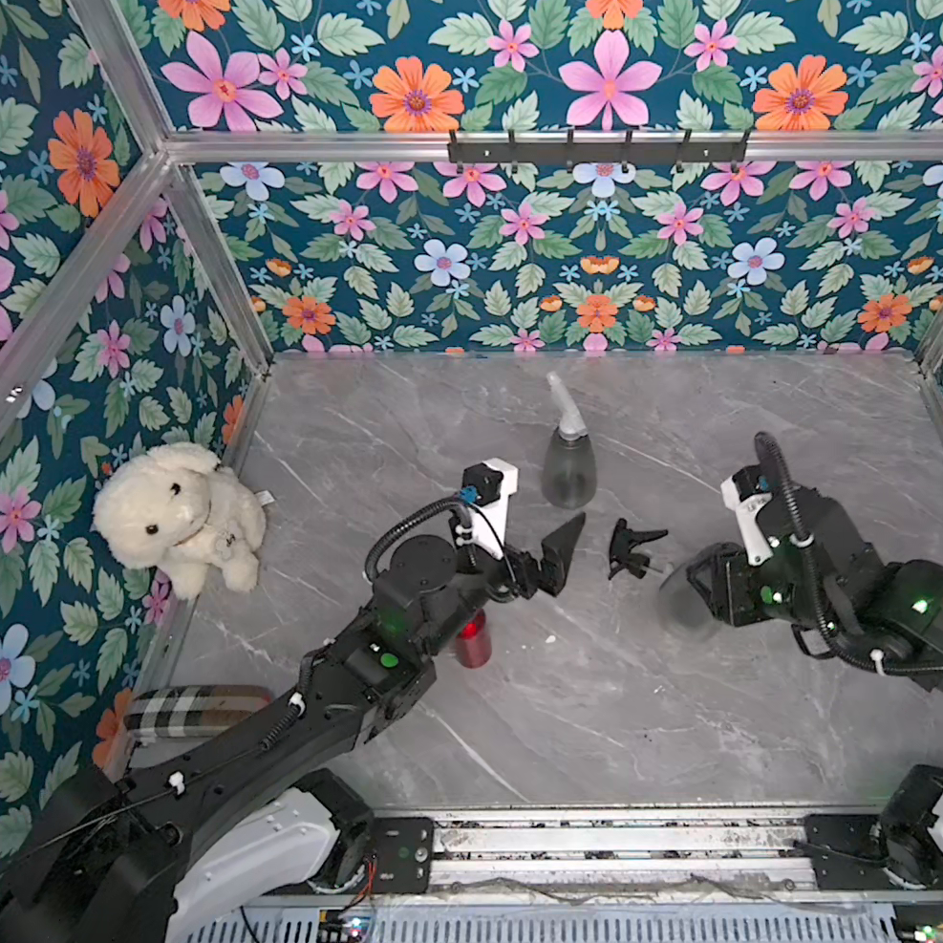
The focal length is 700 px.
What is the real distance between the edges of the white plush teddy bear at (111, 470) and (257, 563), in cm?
21.6
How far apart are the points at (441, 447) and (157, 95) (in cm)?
60.7
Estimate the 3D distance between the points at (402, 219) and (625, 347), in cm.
44.1
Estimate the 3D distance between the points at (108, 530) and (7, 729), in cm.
21.8
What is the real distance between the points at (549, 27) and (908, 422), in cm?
80.8
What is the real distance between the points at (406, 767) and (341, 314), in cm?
72.5
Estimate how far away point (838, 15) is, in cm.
83.6
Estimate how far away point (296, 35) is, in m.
0.851
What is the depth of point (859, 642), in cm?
52.5
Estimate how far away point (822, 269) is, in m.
1.138
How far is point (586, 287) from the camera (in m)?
1.164
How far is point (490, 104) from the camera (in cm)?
92.0
